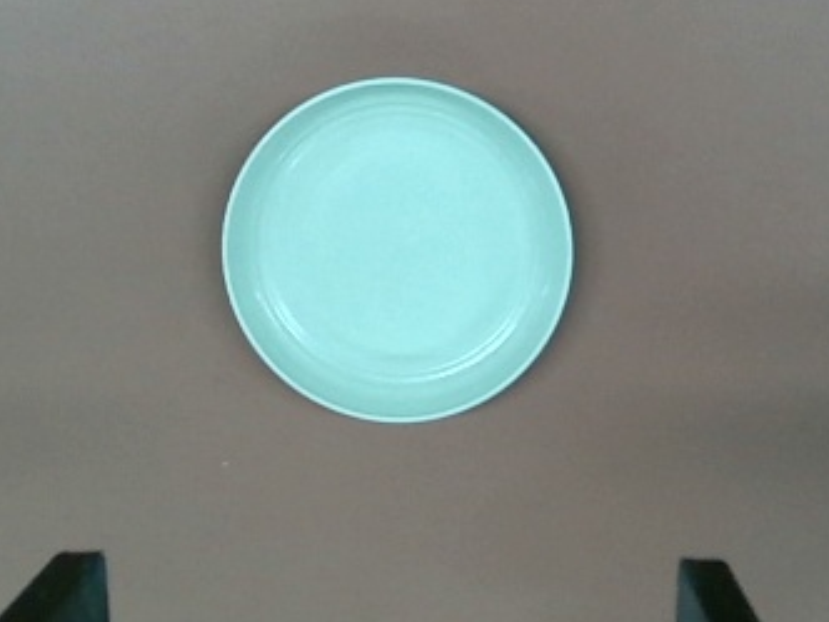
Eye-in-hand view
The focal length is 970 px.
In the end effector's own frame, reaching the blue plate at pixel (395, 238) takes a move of 26 millimeters left, 7 millimeters up and 408 millimeters forward.
